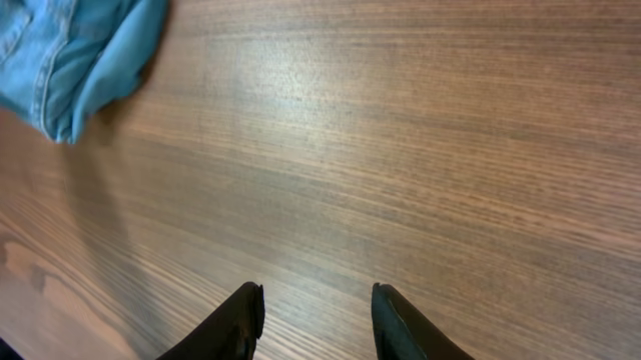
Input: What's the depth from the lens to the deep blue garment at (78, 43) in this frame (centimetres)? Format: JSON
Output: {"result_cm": 31.3}
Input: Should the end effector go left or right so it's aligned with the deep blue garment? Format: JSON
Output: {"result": "left"}
